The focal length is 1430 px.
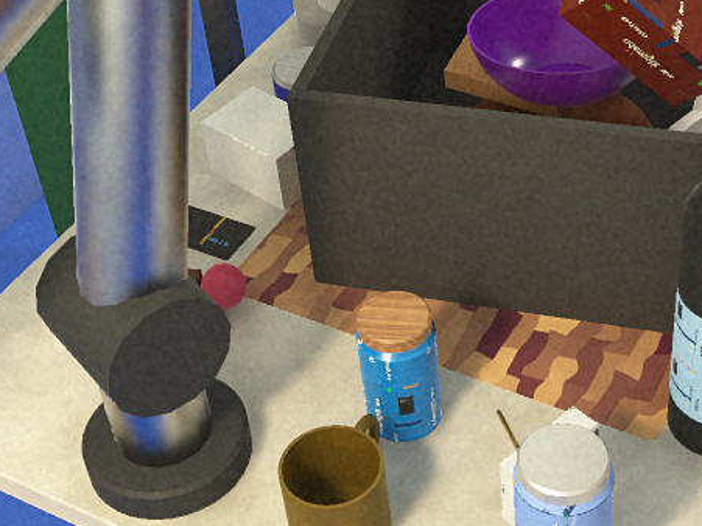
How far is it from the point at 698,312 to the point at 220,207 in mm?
570

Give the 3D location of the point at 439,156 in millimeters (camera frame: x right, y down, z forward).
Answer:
(76, -91, 1222)

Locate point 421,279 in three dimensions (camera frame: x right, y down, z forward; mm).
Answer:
(65, 15, 1331)

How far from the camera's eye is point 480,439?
121.4cm

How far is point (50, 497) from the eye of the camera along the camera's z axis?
121.7cm

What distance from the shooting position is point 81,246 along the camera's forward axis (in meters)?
1.055

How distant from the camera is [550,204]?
1.221 meters

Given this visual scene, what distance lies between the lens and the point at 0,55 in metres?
0.887

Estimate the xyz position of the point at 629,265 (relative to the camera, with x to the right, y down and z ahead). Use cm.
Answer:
(24.4, 0.2, 124.1)

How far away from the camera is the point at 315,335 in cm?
132.5

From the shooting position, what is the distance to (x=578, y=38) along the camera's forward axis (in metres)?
1.414

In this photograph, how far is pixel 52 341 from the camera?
53.27 inches

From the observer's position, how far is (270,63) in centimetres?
165.8
